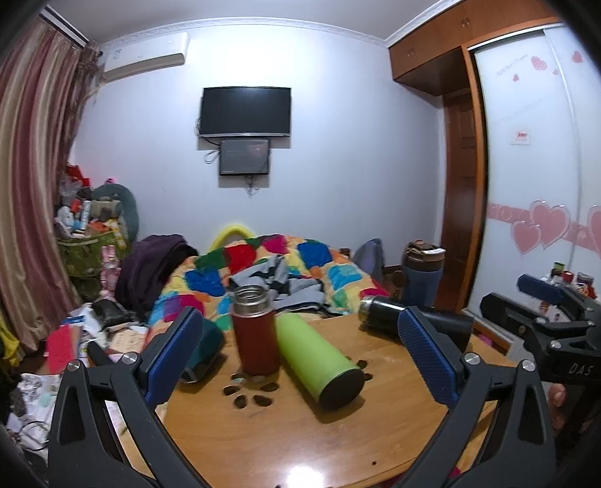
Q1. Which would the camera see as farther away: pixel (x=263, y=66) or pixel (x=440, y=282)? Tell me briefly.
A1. Between pixel (x=263, y=66) and pixel (x=440, y=282), the one lying at greater depth is pixel (x=440, y=282).

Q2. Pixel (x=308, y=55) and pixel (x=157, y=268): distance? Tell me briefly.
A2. Pixel (x=157, y=268) lies at a distance from pixel (x=308, y=55) of about 2119 millimeters.

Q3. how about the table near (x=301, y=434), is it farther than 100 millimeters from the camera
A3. Yep

